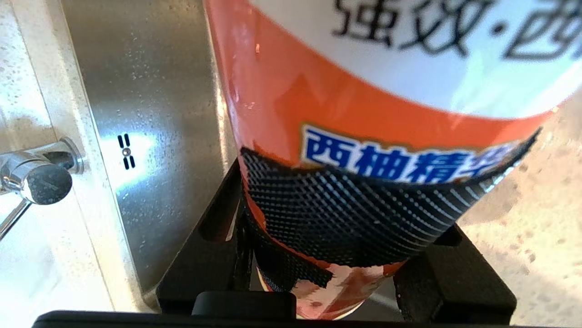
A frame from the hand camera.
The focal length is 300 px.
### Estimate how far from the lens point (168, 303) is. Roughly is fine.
Around 7 centimetres.

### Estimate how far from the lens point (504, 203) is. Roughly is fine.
Around 14 centimetres.

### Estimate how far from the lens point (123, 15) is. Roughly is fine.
Around 36 centimetres.

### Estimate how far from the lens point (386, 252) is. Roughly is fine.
Around 7 centimetres.

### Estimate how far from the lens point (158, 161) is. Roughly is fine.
Around 44 centimetres.

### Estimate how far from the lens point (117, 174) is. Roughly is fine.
Around 40 centimetres.

